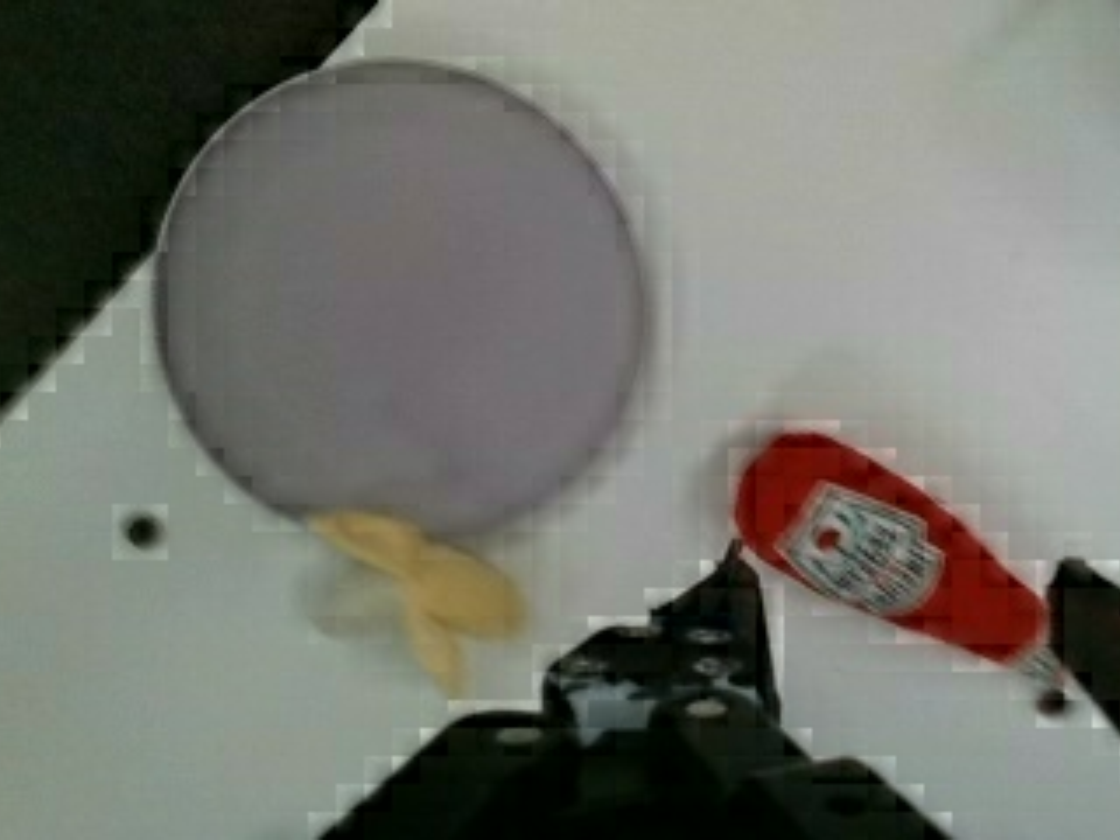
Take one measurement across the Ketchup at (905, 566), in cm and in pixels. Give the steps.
Physical size ≈ 6.7 cm
Edges: (880, 617), (938, 501)
Size in pixels = √((938 - 880)² + (617 - 501)²) = 130 px
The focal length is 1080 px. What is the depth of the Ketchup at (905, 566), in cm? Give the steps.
Distance from the camera = focal length × physical size / size in pixels = 1080 × 6.7 / 130 = 55.7 cm
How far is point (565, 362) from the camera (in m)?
0.552
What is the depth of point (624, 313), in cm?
55.7
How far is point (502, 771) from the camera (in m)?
0.098
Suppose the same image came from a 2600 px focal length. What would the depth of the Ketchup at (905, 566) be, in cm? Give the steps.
Distance from the camera = focal length × physical size / size in pixels = 2600 × 6.7 / 130 = 134.0 cm
